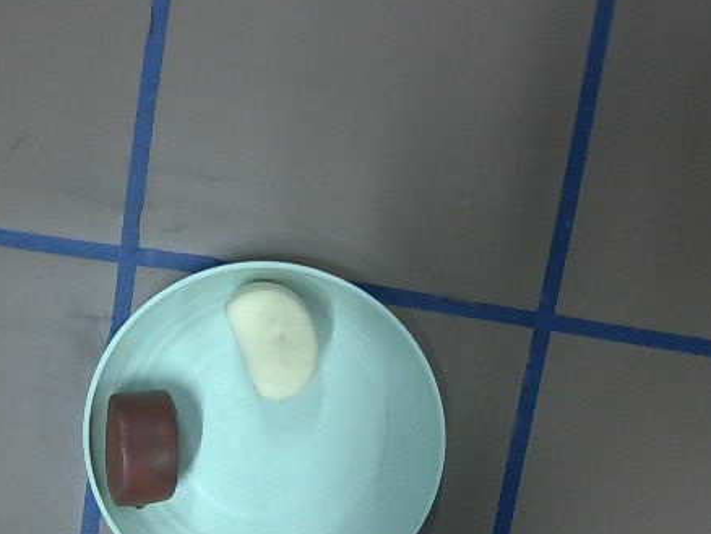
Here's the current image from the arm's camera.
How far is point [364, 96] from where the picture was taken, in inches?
16.7 in.
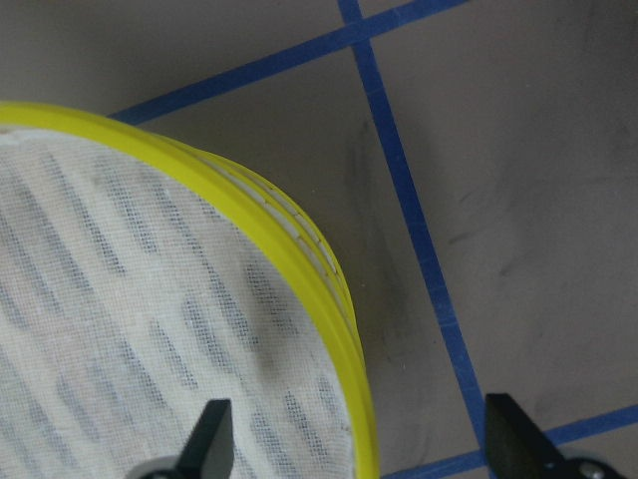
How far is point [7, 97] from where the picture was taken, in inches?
10.0 in.
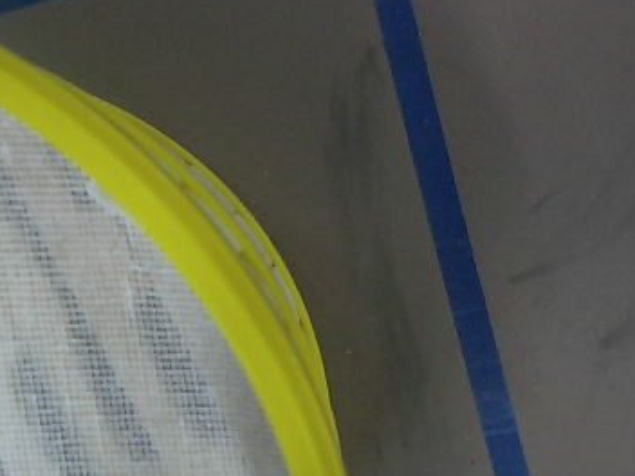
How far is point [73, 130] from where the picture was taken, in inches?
4.5 in.
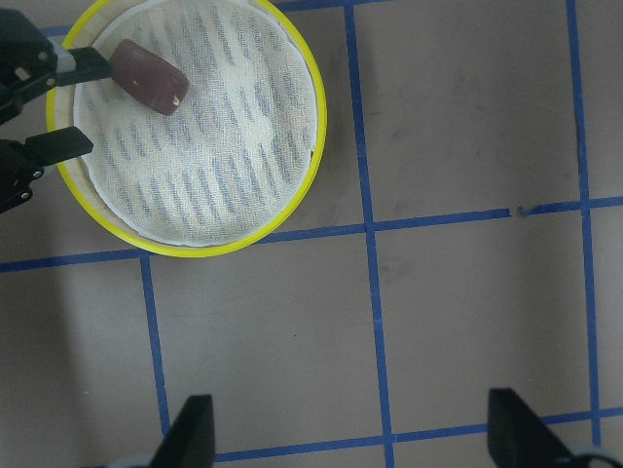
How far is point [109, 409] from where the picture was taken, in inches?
19.5 in.
